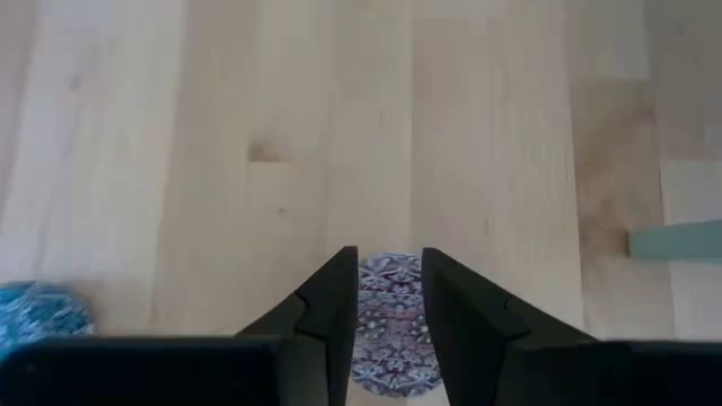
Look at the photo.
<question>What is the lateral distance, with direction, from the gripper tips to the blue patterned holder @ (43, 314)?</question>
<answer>15.3 cm to the left, approximately.</answer>
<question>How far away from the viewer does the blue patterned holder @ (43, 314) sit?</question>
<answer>It's about 16.3 cm away.</answer>
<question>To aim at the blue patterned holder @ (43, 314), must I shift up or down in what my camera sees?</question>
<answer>The gripper should go down.</answer>
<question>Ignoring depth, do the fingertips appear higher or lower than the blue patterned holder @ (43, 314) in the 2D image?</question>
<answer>The fingertips are higher in the 2D image.</answer>
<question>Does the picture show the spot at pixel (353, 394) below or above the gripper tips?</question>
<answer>The spot at pixel (353, 394) appears below the gripper tips in the picture.</answer>
